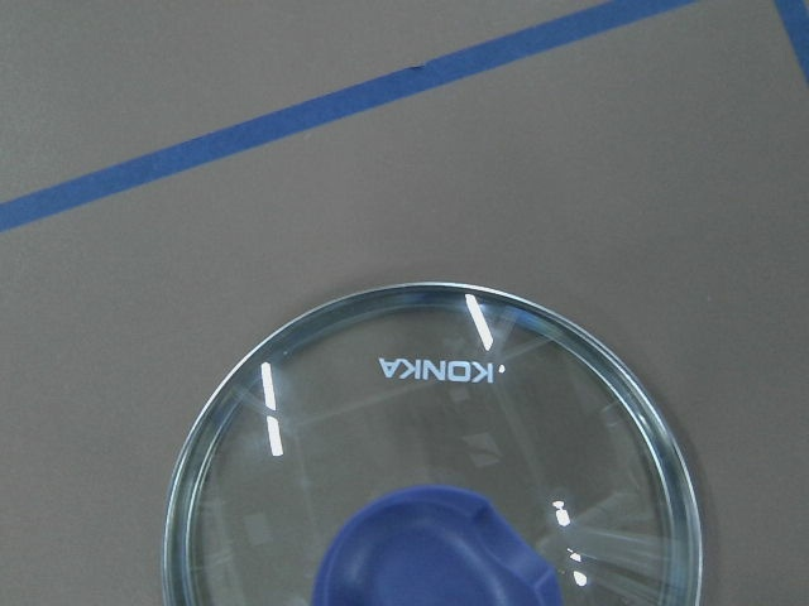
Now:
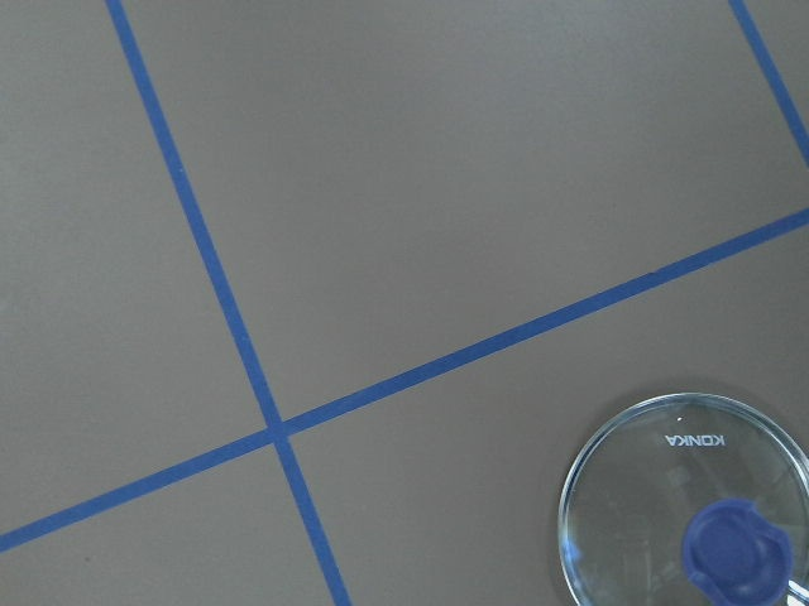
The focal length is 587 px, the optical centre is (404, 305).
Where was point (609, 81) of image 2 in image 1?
out of view
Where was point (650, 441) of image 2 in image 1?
[349, 368]
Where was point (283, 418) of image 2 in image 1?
out of view
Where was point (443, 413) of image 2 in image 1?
out of view
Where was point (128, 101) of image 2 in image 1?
out of view
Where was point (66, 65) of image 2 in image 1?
out of view
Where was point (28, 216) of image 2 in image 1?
out of view
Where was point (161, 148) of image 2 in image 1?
out of view
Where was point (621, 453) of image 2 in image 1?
[295, 390]
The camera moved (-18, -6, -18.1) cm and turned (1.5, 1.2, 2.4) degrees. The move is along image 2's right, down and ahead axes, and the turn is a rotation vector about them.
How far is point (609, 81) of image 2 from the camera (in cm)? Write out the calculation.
In image 1: out of view, so can't triangulate
Depth ≈ 40.0 cm
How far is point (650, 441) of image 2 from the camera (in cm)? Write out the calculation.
In image 1: (349, 368)
Lens distortion: small
Corrected for the turn = (349, 368) rotated by (-1.5, -1.2, -2.4) degrees = (339, 386)
Parallax in x = 339 − 650 = -311 px
Pixels from centre = 339 − 404 = -65 px
Depth = (focal length × move right − pixels from centre × move ahead) ÷ parallax = (587 × (-18) − (-65) × (-18.1)) ÷ (-311) = (-10566 − 1176.5) ÷ (-311) = -11742.5 ÷ (-311) = 37.8 cm
